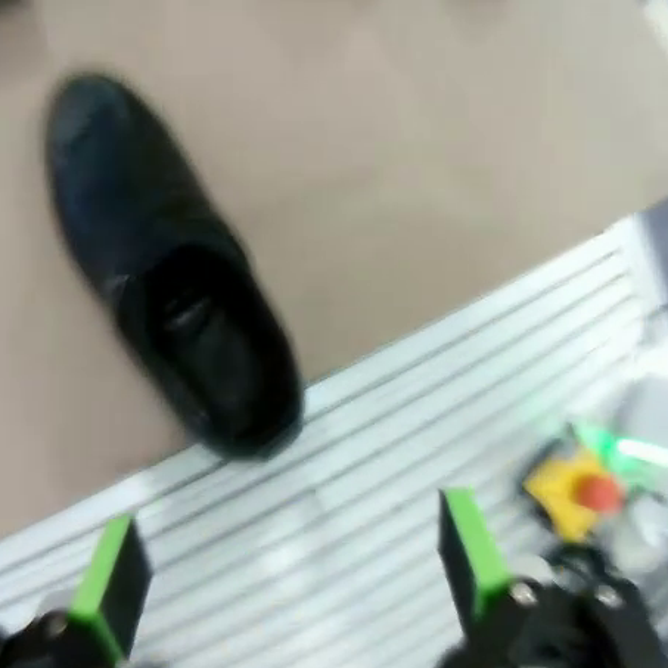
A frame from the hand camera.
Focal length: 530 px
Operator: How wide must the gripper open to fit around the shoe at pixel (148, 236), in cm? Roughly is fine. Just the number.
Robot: 7
